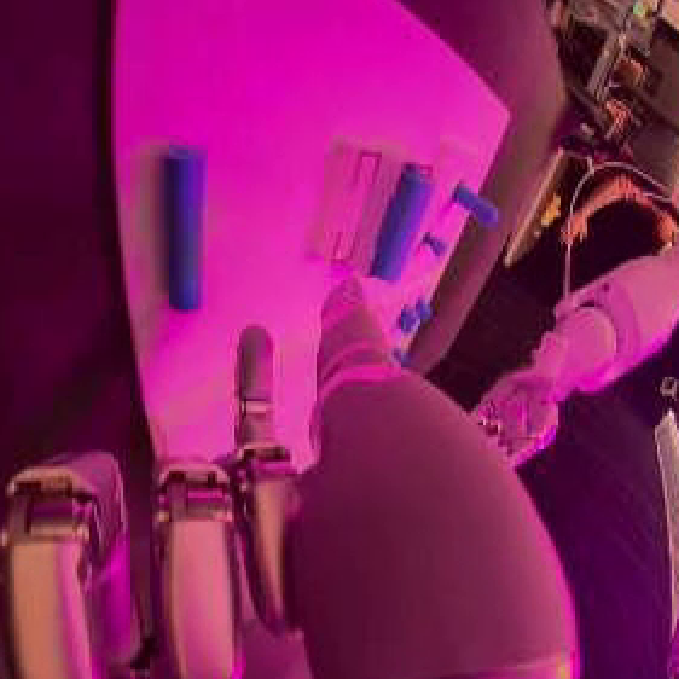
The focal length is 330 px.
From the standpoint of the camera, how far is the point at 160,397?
145 mm

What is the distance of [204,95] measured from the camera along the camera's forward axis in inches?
3.87

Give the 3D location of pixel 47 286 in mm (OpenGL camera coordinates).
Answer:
(-99, 20, -85)

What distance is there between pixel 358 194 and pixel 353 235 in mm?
22

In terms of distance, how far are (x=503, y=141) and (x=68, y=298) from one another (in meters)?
0.430

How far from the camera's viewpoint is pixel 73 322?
0.098 m

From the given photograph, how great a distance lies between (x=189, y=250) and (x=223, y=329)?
60mm

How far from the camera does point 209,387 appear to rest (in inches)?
6.81

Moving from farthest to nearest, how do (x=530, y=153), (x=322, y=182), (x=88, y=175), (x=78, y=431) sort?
(x=530, y=153), (x=322, y=182), (x=78, y=431), (x=88, y=175)

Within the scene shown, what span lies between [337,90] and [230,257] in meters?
0.080

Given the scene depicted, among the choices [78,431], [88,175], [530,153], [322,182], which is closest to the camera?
[88,175]

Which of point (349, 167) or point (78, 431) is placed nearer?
point (78, 431)

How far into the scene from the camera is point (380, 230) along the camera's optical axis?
0.667ft

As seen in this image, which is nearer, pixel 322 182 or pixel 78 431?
pixel 78 431

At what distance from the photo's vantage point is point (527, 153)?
0.467 metres

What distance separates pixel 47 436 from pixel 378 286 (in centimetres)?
24.8

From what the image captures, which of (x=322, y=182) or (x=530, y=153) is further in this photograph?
(x=530, y=153)

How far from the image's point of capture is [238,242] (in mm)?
143

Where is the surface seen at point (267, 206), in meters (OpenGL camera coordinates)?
(-0.033, 0.050, -0.146)

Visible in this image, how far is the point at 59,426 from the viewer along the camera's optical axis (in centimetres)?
10.5

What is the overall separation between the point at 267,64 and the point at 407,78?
96 millimetres

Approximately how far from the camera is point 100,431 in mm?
126

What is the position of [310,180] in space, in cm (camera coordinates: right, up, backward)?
(-1.4, 6.5, -15.9)
